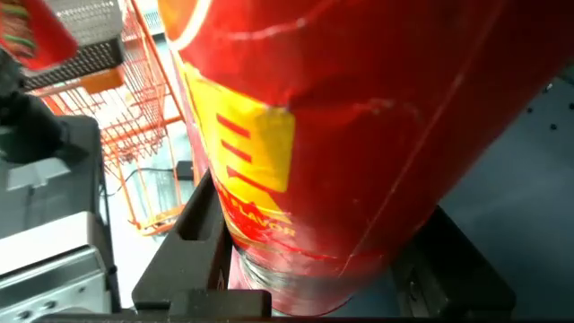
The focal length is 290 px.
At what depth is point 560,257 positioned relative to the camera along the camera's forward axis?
0.712 feet

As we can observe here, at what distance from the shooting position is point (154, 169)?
1331mm

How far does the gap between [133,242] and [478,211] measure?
120.1 cm

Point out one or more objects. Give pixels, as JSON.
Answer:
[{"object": "orange cart", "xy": [143, 153]}]

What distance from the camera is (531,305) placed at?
0.20m

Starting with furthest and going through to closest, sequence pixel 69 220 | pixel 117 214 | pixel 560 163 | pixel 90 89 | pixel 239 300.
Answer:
1. pixel 117 214
2. pixel 90 89
3. pixel 69 220
4. pixel 560 163
5. pixel 239 300

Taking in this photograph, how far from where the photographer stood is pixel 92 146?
43.6cm

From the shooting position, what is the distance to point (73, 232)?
1.140 feet

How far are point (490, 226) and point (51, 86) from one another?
2.530ft

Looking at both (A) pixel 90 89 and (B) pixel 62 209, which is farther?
(A) pixel 90 89

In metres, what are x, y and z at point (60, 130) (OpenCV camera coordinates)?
(-0.326, -0.045, 0.418)

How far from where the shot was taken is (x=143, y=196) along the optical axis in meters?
1.26

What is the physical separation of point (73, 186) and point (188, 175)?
0.92 metres

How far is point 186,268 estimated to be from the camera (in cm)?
7.1

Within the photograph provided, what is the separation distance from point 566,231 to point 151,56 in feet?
3.21

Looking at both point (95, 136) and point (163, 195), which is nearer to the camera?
point (95, 136)

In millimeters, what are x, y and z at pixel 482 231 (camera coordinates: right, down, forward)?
(158, 56, 232)

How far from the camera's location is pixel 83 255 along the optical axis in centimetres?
34.0
